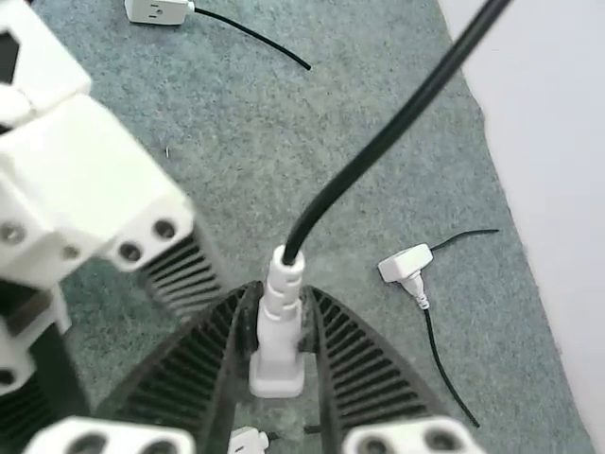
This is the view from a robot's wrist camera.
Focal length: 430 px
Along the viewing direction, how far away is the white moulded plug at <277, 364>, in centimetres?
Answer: Around 11.4cm.
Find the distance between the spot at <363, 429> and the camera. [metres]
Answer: Approximately 0.075m.
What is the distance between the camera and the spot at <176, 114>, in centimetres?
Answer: Maybe 36.9cm.
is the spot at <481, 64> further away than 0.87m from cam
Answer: no
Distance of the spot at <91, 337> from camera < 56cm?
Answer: yes
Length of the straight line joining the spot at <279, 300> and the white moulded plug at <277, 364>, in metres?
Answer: My estimate is 0.023m.
